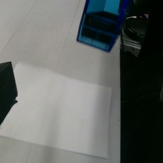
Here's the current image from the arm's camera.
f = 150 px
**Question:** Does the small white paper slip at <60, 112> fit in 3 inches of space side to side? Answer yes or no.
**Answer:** No

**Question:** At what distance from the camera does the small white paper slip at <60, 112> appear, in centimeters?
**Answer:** About 19.8 centimeters

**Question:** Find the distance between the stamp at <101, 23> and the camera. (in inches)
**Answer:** About 4.7 inches

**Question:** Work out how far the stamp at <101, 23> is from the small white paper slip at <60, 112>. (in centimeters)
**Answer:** About 12.6 centimeters

